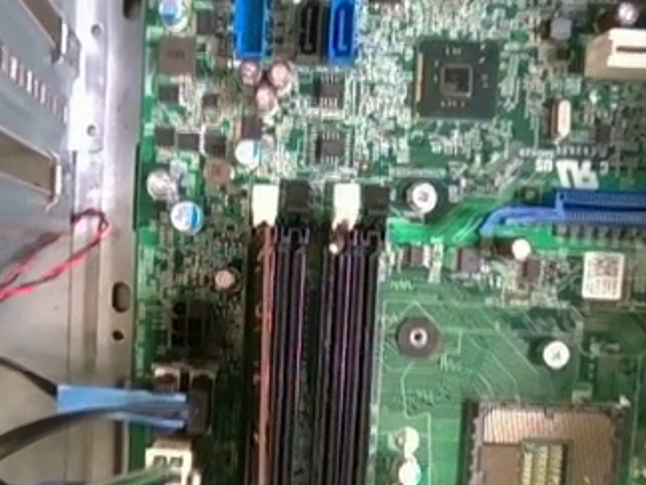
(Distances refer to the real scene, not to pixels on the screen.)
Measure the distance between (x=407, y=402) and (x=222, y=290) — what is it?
2.42 inches

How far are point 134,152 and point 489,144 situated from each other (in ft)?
0.328

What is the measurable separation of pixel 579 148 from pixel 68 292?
151 mm

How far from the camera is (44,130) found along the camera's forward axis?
189 mm

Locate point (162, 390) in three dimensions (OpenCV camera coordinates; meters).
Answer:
(-0.043, 0.040, 0.208)

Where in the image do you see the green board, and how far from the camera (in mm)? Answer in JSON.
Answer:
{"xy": [471, 90], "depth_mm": 229}

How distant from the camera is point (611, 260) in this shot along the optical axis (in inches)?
9.21

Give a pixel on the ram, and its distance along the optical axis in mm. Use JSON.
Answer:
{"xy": [266, 408], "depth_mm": 212}

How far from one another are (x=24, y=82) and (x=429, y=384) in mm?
134

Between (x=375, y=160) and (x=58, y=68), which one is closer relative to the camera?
(x=58, y=68)

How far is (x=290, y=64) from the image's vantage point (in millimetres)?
222

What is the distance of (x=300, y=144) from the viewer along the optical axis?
0.223 m

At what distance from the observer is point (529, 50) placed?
232 millimetres

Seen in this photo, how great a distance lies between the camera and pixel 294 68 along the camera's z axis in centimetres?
22.3

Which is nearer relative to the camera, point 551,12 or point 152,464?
point 152,464

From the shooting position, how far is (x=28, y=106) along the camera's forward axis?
0.170 meters

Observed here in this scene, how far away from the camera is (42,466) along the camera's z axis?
22.3cm

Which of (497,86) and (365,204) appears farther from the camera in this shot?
(497,86)

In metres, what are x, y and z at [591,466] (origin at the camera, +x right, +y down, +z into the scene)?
(0.075, 0.064, 0.230)
